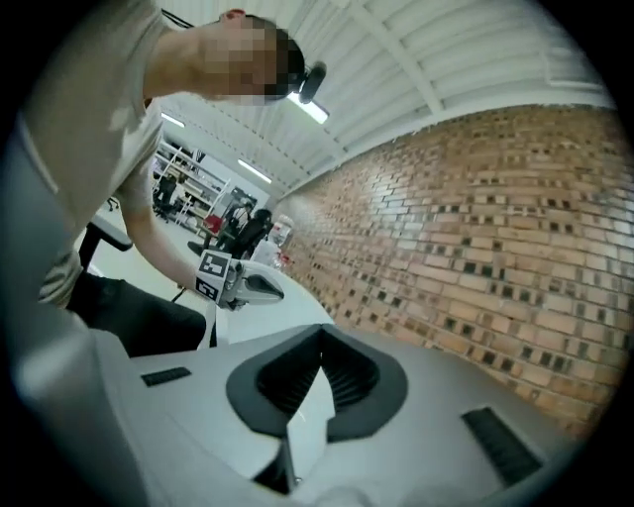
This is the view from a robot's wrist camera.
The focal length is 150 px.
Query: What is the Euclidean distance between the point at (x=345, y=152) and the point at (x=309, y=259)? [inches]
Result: It comes to 87.9in.
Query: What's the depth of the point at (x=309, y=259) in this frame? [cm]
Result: 151.0cm.
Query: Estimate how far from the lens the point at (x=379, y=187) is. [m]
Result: Roughly 1.161m from the viewpoint.
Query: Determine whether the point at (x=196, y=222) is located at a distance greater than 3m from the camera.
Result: yep
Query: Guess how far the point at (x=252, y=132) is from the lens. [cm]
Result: 291.9cm or so.
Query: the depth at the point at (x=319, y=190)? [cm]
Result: About 238.2cm.
